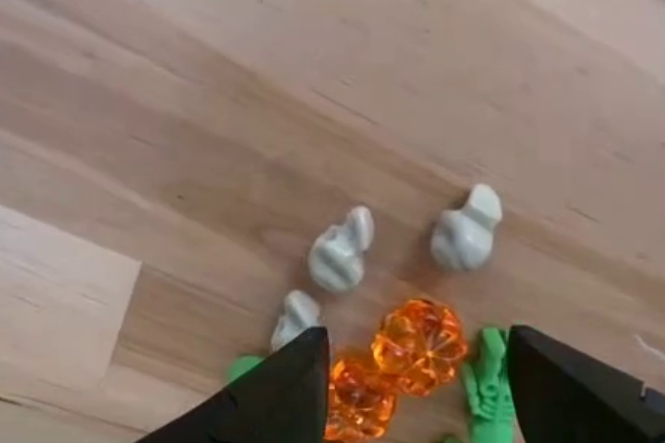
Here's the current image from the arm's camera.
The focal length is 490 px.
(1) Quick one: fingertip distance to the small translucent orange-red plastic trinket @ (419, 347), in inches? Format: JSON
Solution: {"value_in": 0.2}
